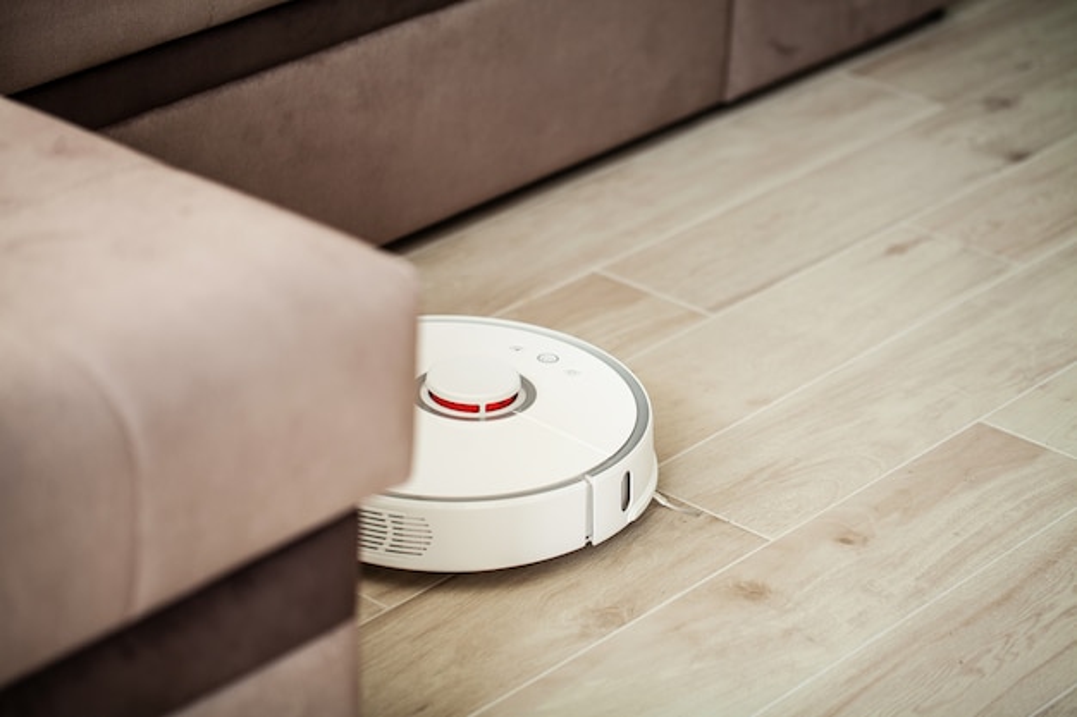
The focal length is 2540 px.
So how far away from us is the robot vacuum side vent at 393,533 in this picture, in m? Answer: Roughly 1.95 m.
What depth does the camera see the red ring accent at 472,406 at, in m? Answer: Around 2.03 m.
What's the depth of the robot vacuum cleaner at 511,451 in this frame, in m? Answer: That's 1.99 m.
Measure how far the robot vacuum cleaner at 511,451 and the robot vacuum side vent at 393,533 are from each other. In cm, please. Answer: approx 12 cm
